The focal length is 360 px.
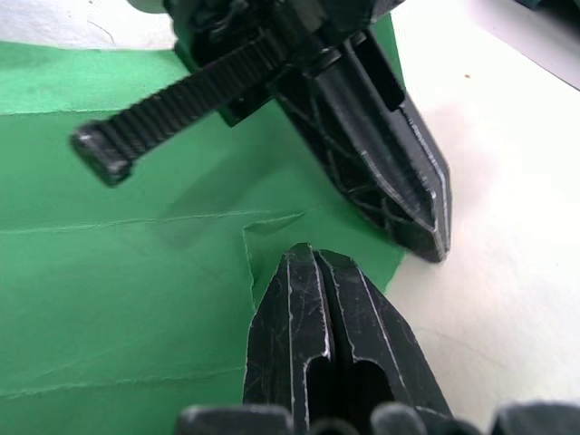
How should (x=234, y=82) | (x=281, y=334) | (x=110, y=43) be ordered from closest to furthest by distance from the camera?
(x=281, y=334) < (x=234, y=82) < (x=110, y=43)

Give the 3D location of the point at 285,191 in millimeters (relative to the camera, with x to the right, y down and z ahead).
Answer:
(-2, -8, 119)

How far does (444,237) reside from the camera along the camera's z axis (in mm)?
104

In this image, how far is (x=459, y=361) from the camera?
0.093 m

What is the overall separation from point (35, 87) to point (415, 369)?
15.7cm

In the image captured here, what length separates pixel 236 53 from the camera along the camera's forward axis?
0.285 ft

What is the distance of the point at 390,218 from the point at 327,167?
0.024 meters

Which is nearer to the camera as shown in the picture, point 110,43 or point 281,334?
point 281,334

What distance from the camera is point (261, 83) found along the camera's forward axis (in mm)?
99

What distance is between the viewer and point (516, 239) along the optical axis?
0.390ft

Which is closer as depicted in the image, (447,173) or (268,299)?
(268,299)

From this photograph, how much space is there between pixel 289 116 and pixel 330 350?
0.068 metres

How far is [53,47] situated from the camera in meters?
0.150

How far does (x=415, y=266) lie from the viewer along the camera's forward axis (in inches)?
4.30

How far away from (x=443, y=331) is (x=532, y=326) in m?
0.027

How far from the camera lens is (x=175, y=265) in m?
0.100

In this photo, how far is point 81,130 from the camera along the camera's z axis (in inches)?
2.74

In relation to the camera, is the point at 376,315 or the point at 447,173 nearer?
the point at 376,315

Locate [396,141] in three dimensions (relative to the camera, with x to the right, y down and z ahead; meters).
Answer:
(0.029, -0.020, 0.096)

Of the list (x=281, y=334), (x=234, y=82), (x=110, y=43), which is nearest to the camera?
(x=281, y=334)

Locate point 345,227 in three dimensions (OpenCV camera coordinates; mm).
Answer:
(18, 4, 116)

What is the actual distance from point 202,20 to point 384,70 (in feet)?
0.172

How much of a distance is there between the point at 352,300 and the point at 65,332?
0.070 meters
